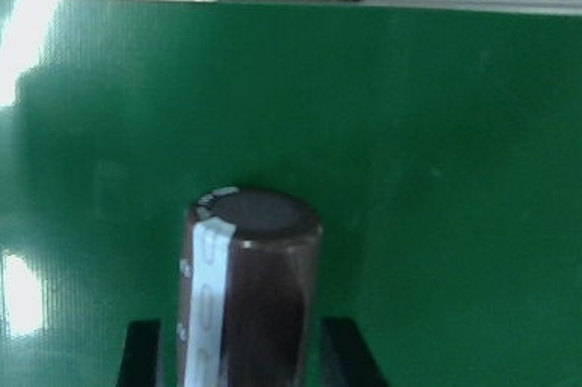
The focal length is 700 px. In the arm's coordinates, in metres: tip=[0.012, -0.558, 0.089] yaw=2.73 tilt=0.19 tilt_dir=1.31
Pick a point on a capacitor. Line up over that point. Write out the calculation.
Capacitor: pixel (252, 238)
Where the gripper would land: (239, 362)
Gap right in the picture ≈ 0.002 m
Gap up in the picture ≈ 0.033 m
Picture right, in the arm's axes = (cos(yaw), sin(yaw)) = (cos(2.73), sin(2.73)) = (-0.916, 0.400)
Picture up, in the arm's axes = (-sin(yaw), cos(yaw)) = (-0.400, -0.916)
Move = gap right × picture right + gap up × picture up = 0.002 × (-0.916, 0.400) + 0.033 × (-0.400, -0.916) = (-0.015, -0.029) m
Target = tip + move = (0.012, -0.558) + (-0.015, -0.029) = (-0.003, -0.587) m
Length of the move = √((-0.015)² + (-0.029)²) = 0.033 m
Lined up before the move (within 0.02 m)? 0.033 ≥ 0.02, so no
